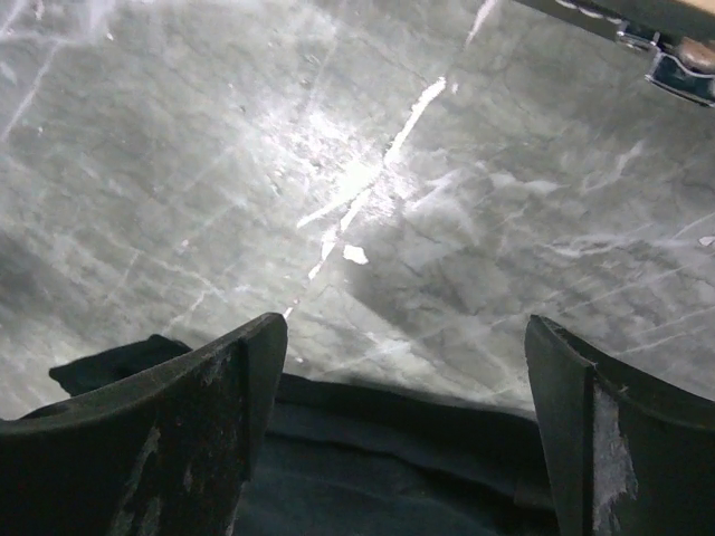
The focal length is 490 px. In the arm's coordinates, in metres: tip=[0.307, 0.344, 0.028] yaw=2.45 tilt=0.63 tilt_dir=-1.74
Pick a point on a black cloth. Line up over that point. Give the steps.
Black cloth: pixel (384, 463)
Going straight down, the gripper lands at: (423, 306)
Offset right in the image: about -0.012 m
Offset up in the image: about -0.061 m
Image right, in the arm's axes = (cos(yaw), sin(yaw)) = (cos(2.45), sin(2.45)) = (-0.770, 0.638)
Image up, in the arm's axes = (-sin(yaw), cos(yaw)) = (-0.638, -0.770)
Move = offset right * image right + offset up * image up = -0.012 * (-0.770, 0.638) + (-0.061) * (-0.638, -0.770) = (0.048, 0.039) m
New position = tip + move = (0.307, 0.344) + (0.048, 0.039) = (0.355, 0.383) m
Length of the move = sqrt(0.048^2 + 0.039^2) = 0.062 m
Lined up to begin with (within 0.02 m)? 0.062 >= 0.02, so no
